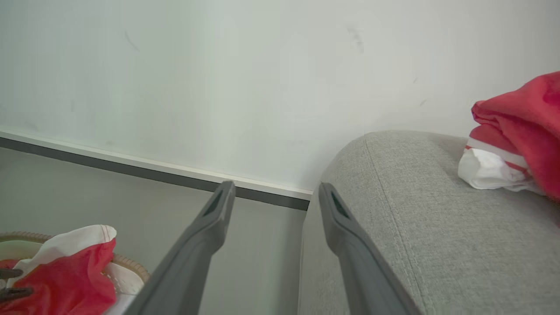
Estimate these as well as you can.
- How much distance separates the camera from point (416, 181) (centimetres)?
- around 20.1 centimetres
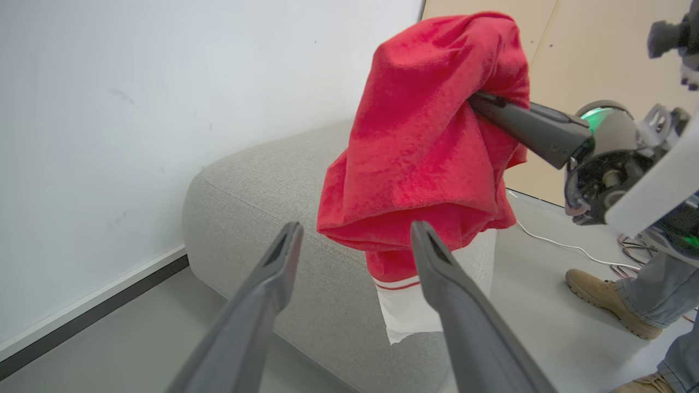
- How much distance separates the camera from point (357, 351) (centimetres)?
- around 38.6 centimetres
